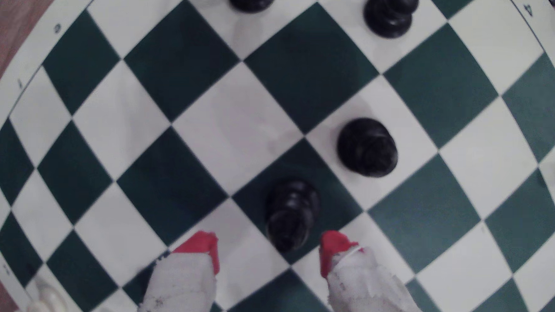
measured depth of the black bishop seen at [291, 211]:
12.1 cm.
point [359, 125] z-depth:
13.6 cm.
Euclidean point [546, 283]–the black bishop seen at [291, 211]:
14.3 cm.
viewer distance to point [30, 243]:
16.9 cm.
range to point [464, 216]:
14.3 cm.
point [546, 283] depth estimate:
14.1 cm.
